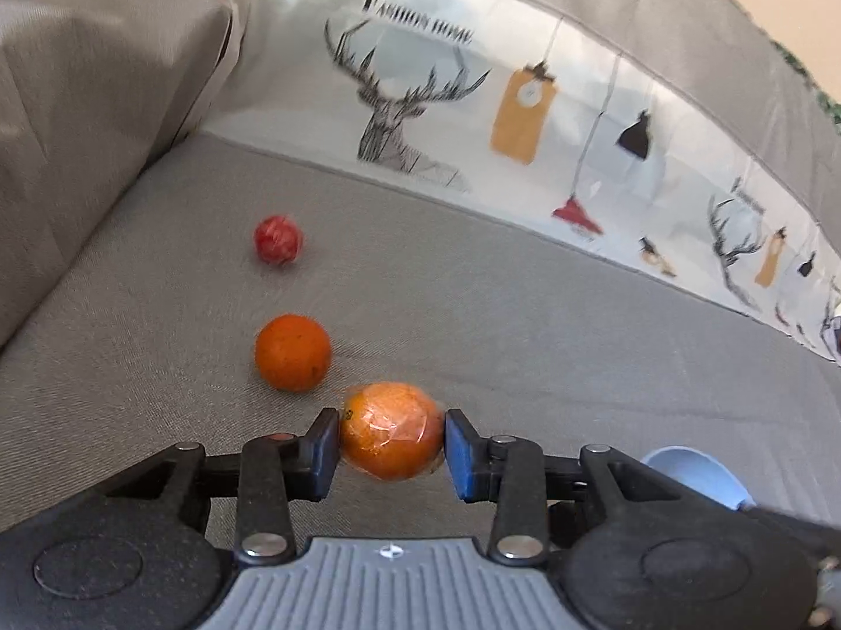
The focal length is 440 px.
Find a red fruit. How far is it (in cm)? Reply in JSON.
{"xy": [278, 240], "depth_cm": 25.9}
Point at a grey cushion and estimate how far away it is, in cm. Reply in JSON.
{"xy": [57, 130], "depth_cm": 13.7}
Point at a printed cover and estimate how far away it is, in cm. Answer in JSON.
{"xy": [523, 118], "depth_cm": 46.8}
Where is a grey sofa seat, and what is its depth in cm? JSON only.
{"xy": [581, 333], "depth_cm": 34.5}
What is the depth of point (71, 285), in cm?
18.0
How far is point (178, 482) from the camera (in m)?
0.074
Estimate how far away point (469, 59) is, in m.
0.430
